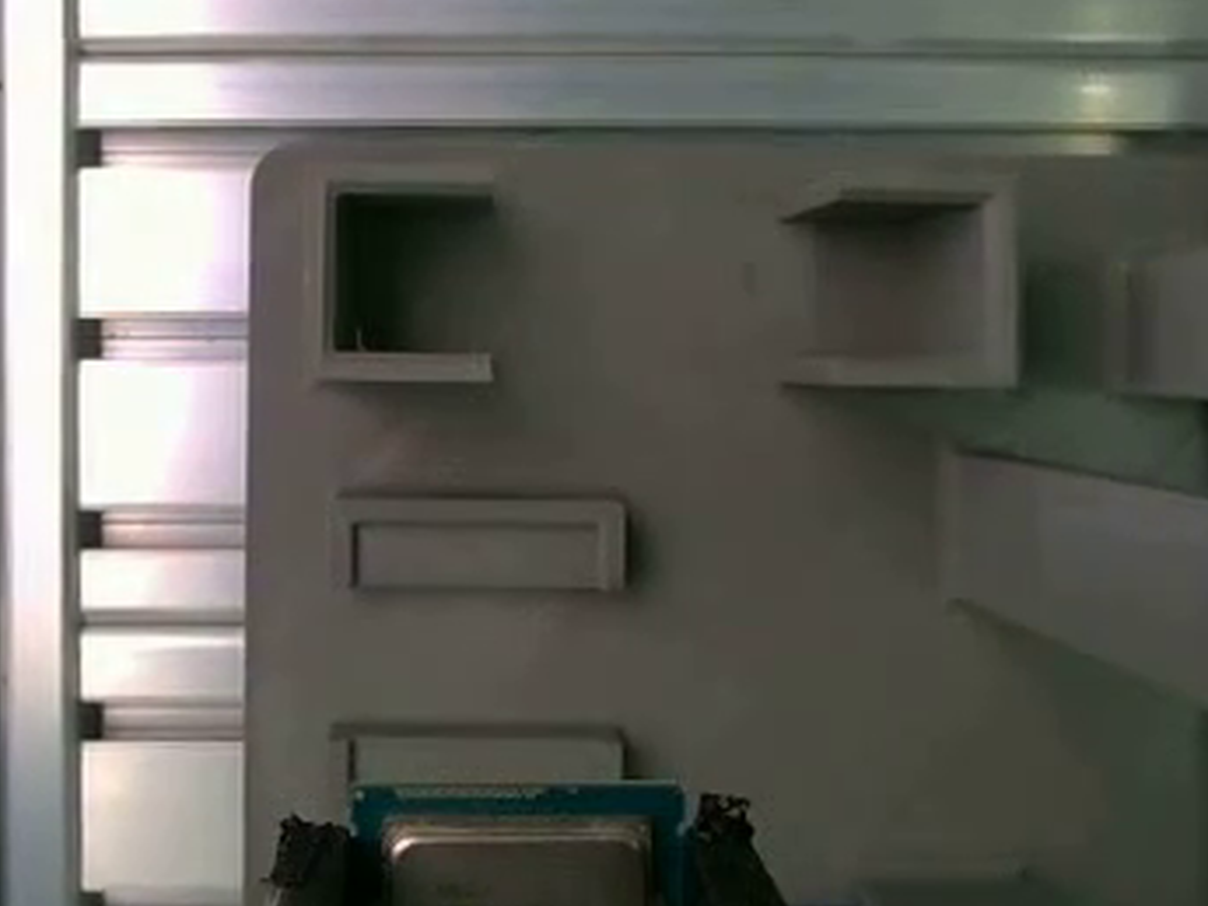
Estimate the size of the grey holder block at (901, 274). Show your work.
Real size ≈ 3.8 cm
Endpoints: (901, 173), (901, 386)
Size in the image = 386 − 173 = 213 px
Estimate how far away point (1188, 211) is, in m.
0.286
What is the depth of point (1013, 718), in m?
0.285
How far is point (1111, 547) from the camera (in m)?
0.214
